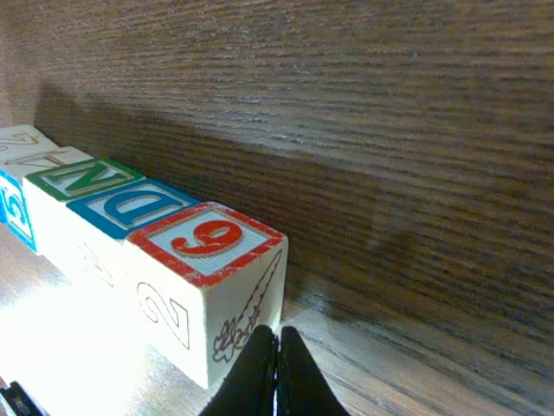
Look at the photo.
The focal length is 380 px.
Input: How far away from the viewer does the spot at column 84, row 348 sit?
A: 0.245 m B: 0.411 m C: 0.147 m
Output: A
Input: What is the Euclidean distance between the spot at column 521, row 179 and the spot at column 2, row 318?
A: 0.254 m B: 0.128 m C: 0.502 m D: 0.065 m
Output: C
Input: In terms of distance from the camera, by what margin does the spot at column 2, row 318 exceed the spot at column 496, row 369?
A: 0.503 m B: 0.220 m C: 0.146 m D: 0.333 m
Output: D
Input: From the camera's point of view, how much farther is the spot at column 50, row 139 than the spot at column 317, row 96?
A: 0.286 m B: 0.164 m C: 0.094 m D: 0.054 m
Output: C
Input: What's farther from the viewpoint: the spot at column 328, row 265 or the spot at column 521, row 179?
A: the spot at column 521, row 179 B: the spot at column 328, row 265
Output: B
Input: From the spot at column 317, row 96, how far is the spot at column 50, row 139?
A: 0.087 m B: 0.434 m C: 0.254 m D: 0.149 m
Output: D
